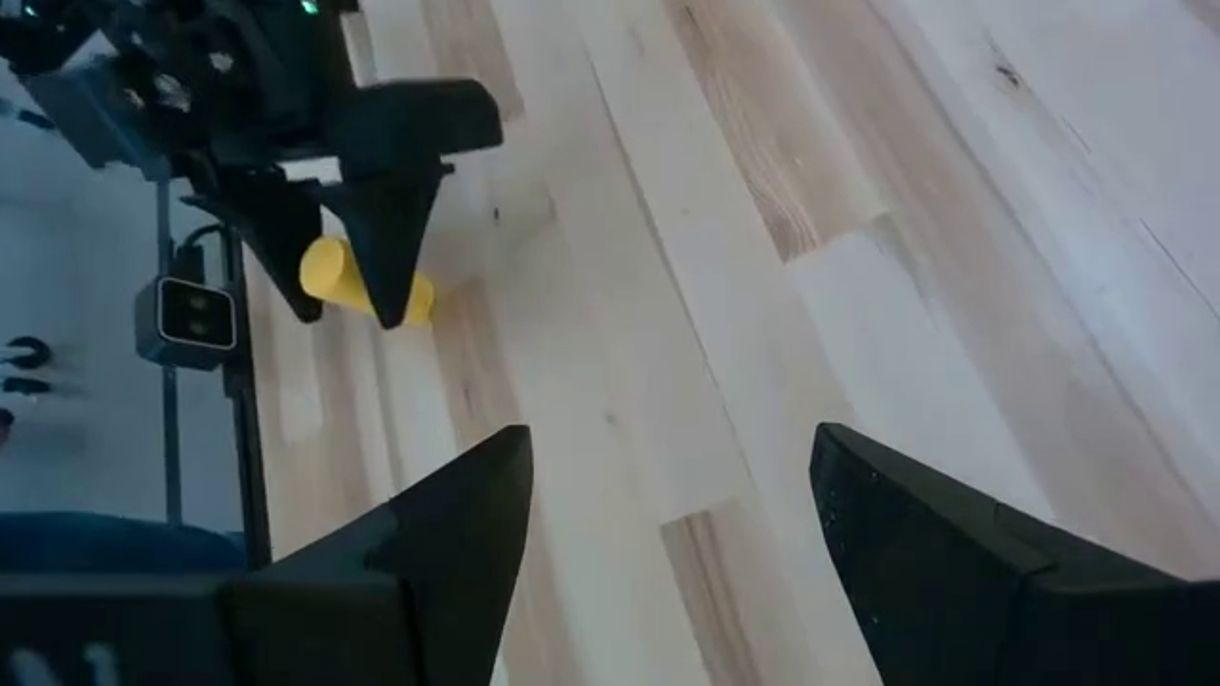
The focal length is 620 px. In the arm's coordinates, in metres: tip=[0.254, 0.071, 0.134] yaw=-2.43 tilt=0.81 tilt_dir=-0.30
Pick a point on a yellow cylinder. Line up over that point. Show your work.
Yellow cylinder: at (332, 282)
Spot straight below the gripper: (828, 499)
Offset right in the image ≈ -0.197 m
Offset up in the image ≈ 0.099 m
Image right, in the arm's axes = (cos(yaw), sin(yaw)) = (cos(-2.43), sin(-2.43)) = (-0.757, -0.653)
Image up, in the arm's axes = (-sin(yaw), cos(yaw)) = (0.653, -0.757)
Move = offset right × image right + offset up × image up = -0.197 × (-0.757, -0.653) + 0.099 × (0.653, -0.757) = (0.214, 0.054) m
Target = tip + move = (0.254, 0.071) + (0.214, 0.054) = (0.468, 0.125) m
Distance to move = √(0.214² + 0.054²) = 0.221 m
Already lined up (within 0.02 m)? 0.221 ≥ 0.02, so no
